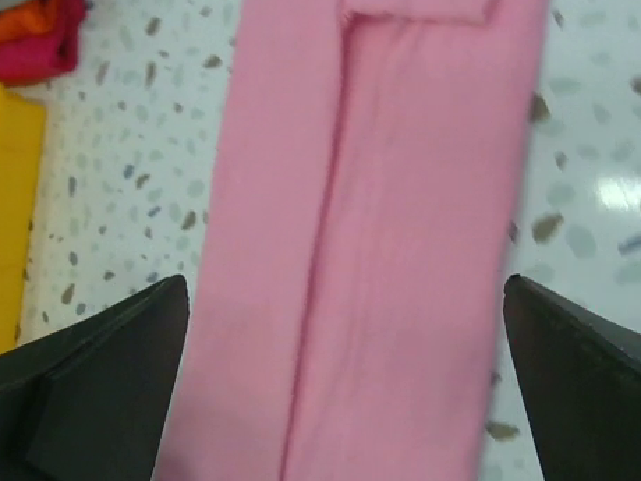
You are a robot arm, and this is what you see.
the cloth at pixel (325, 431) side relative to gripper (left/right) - left
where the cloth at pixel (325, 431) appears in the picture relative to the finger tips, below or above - below
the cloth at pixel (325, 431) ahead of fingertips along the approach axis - 2 inches
